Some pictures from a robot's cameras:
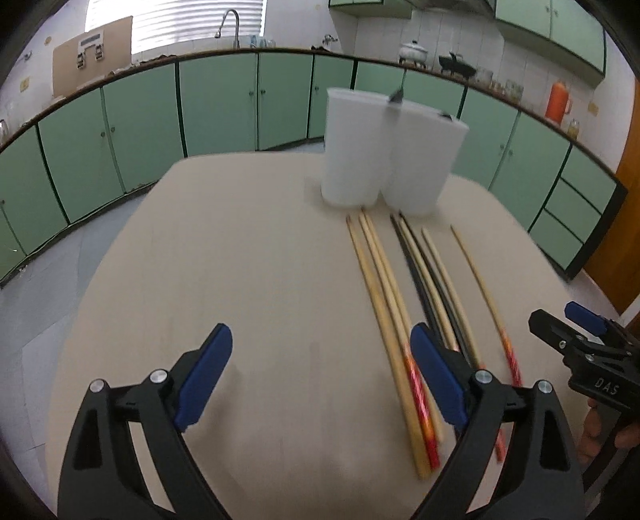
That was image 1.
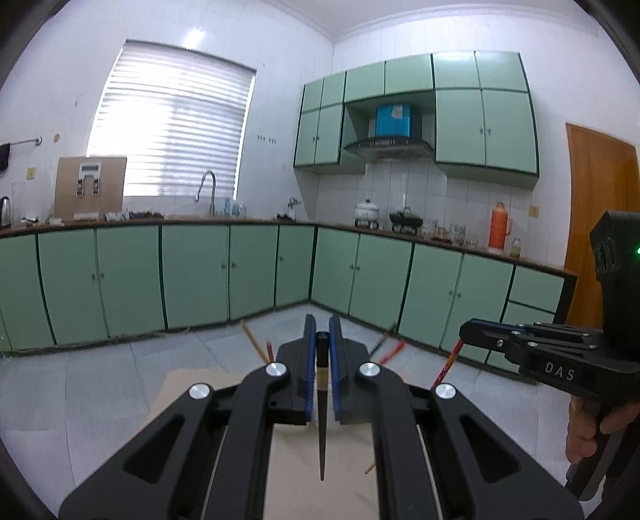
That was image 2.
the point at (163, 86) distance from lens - 53 inches
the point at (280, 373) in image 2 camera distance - 3 inches
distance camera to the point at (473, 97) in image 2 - 49 inches
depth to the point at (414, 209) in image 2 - 85 inches
